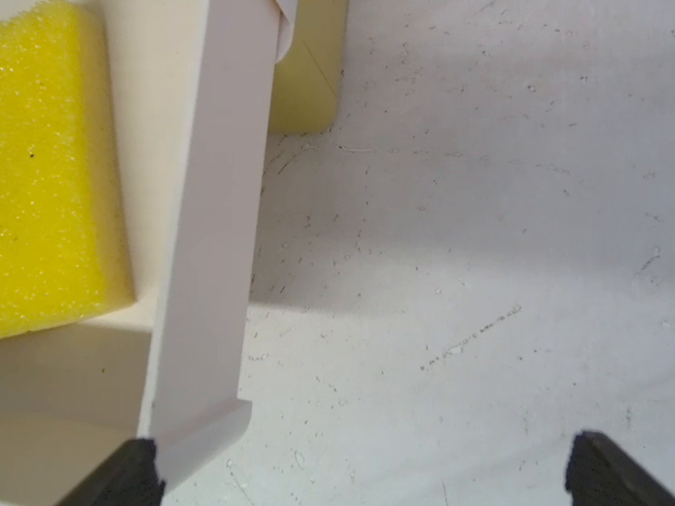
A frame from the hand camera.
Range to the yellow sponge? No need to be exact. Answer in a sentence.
Measured from the camera, the yellow sponge is 18 cm away.
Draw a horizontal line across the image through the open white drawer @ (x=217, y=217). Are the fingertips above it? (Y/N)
N.
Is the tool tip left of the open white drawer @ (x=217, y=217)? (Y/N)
N
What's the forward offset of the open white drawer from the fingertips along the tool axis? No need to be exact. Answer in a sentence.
Counting only the direction the gripper points, the open white drawer is ahead of the jaw tips by 6 cm.
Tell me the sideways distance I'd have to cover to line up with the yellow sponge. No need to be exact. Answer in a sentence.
The lateral offset of the yellow sponge from the gripper fingertips is 13 cm to the left.
